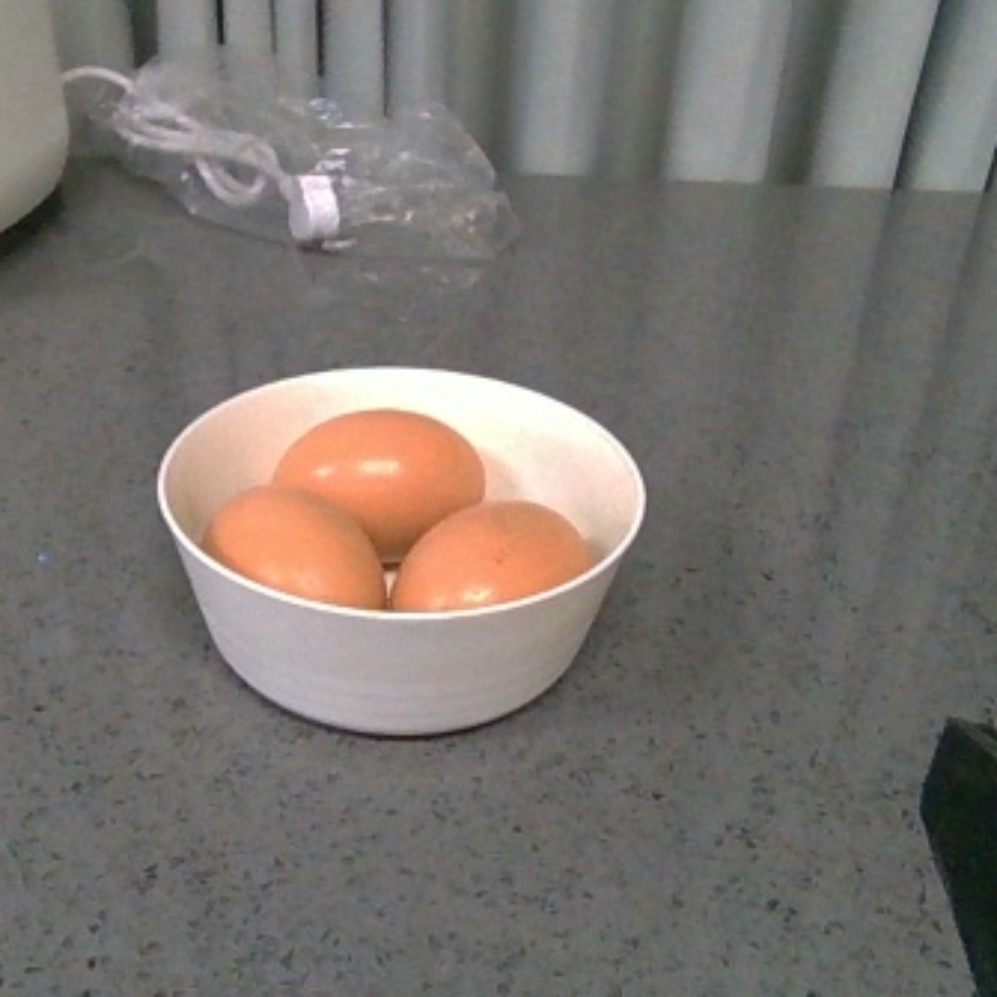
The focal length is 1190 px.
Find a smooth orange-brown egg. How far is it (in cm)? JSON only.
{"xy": [501, 549], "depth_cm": 26.8}
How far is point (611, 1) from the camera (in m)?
0.658
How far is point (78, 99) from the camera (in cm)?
66.7
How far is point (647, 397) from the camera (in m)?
0.436
